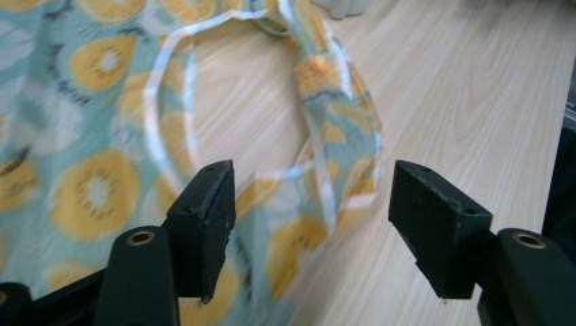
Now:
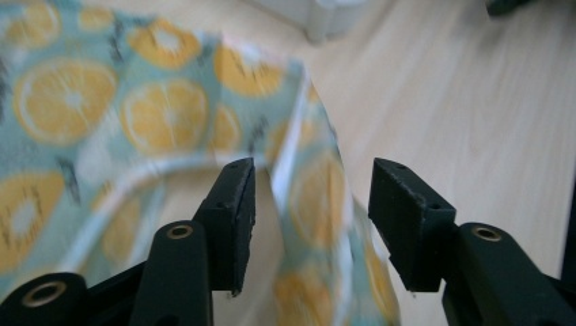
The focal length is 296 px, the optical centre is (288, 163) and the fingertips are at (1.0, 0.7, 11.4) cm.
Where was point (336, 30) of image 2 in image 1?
[355, 11]
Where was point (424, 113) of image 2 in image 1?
[428, 73]
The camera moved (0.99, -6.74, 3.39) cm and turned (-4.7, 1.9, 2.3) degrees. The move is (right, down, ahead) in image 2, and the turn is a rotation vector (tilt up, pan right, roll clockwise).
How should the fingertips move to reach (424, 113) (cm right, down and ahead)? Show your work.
In image 1: (428, 73)
Lens distortion: small
Corrected for the turn = (428, 73) rotated by (4.7, -1.9, -2.3) degrees = (416, 42)
Parallax in y = 42 - 113 = -71 px
Pixels from centre = 42 - 163 = -121 px
Depth = (focal length * move down - pixels from centre * move ahead) / parallax = (296 * (-6.74) - (-121) * 3.39) / (-71) = (-1995.04 - (-410.19)) / (-71) = -1584.85 / (-71) = 22.3 cm
Right of the camera = (x - centre x) * depth / focal length = (424 - 288) * 22.3 / 296 = 10.2 cm
Down from the camera = (y - centre y) * depth / focal length = (113 - 163) * 22.3 / 296 = -3.8 cm
From the fingertips = (right, down, depth) - fingertips = (10.2, -3.8, 22.3) - (1.0, 0.7, 11.4) = (9.2, -4.5, 10.9) cm
Is that point where the fingertips would close? no
